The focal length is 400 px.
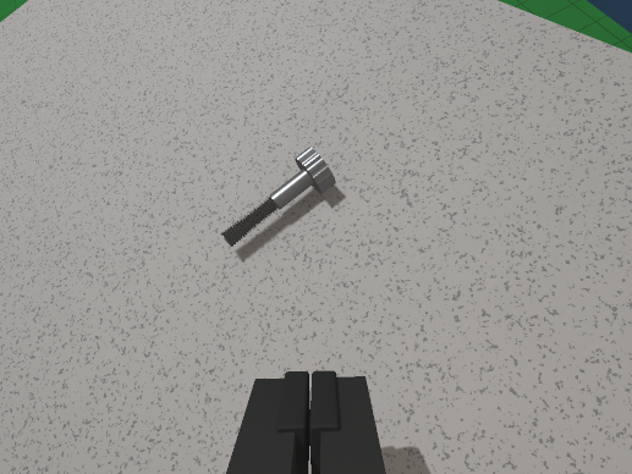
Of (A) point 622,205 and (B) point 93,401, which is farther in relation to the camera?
(B) point 93,401

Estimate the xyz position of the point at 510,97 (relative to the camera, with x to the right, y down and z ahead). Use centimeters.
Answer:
(8.6, -6.0, 17.8)

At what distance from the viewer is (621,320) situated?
124 mm

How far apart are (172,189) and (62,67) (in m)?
0.16

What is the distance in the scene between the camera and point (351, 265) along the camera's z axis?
0.16m

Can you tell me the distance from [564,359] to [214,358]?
12.8 cm

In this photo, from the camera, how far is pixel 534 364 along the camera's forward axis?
0.412ft

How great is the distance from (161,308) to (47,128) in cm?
16.9

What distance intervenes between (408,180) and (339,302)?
62 mm

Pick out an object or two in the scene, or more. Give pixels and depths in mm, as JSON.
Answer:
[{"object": "bolt", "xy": [285, 193], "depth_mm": 172}]

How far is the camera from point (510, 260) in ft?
0.47

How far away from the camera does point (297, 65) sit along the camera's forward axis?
0.23 metres

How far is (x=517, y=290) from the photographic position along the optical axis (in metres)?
0.14

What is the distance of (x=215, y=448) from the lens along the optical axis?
142 mm

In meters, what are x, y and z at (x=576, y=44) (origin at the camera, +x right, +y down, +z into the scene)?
(0.116, -0.084, 0.180)

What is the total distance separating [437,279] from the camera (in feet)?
0.49
